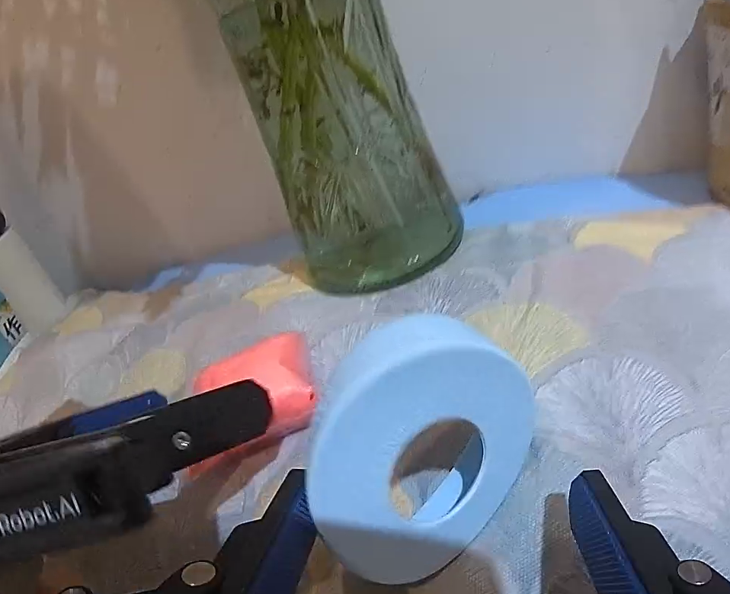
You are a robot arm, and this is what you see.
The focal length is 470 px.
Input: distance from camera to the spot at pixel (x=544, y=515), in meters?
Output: Approximately 0.119 m.
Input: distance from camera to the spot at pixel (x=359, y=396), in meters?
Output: About 0.093 m.
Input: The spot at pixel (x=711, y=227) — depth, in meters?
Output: Approximately 0.186 m.
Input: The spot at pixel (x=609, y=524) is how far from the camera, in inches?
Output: Looks like 3.0 in.
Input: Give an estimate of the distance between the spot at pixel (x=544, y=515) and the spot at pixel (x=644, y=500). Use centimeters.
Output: About 3.1 cm, straight-line.
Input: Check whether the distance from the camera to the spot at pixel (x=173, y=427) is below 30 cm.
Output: yes
